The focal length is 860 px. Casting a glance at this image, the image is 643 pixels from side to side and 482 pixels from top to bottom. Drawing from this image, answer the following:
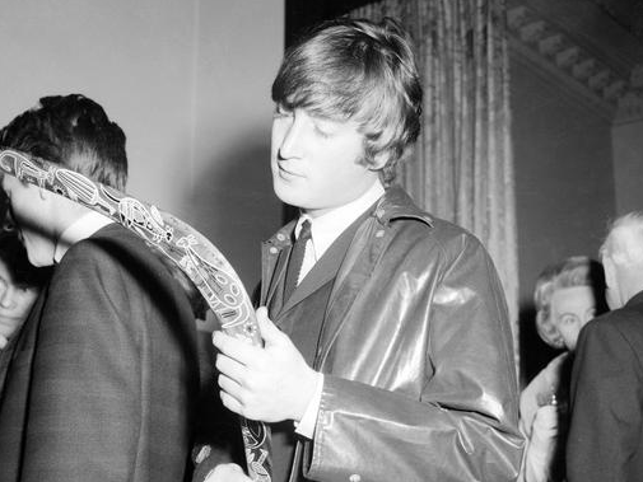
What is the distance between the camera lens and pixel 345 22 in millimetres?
1433

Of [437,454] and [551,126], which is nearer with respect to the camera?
[437,454]

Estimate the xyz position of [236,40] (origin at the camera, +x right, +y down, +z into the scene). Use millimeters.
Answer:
(-455, -1074, 4563)

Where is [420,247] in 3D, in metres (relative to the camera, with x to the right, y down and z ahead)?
(0.15, 0.01, 1.29)

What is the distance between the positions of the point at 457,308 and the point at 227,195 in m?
3.36

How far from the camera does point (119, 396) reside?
145cm

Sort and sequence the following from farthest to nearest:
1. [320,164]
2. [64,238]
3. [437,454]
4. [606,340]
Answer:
1. [606,340]
2. [64,238]
3. [320,164]
4. [437,454]

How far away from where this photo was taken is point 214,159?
14.8ft

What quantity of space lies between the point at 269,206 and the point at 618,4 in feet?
10.3

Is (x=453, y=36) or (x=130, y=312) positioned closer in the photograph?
(x=130, y=312)

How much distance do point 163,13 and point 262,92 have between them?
70 centimetres

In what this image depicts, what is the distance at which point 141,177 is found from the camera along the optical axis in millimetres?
4277

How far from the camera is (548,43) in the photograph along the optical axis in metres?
6.07

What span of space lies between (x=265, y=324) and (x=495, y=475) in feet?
1.19

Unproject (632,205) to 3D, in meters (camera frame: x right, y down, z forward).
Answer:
(2.44, -0.28, 6.81)

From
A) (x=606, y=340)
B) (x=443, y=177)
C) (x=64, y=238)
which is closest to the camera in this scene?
(x=64, y=238)

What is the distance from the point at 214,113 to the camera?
4548 mm

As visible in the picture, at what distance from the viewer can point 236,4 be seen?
461cm

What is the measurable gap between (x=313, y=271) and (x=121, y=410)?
41 cm

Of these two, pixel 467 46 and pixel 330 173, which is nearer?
pixel 330 173

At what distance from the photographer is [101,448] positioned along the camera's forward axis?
4.62 ft

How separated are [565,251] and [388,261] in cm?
514

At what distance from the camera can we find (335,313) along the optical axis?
4.20 ft
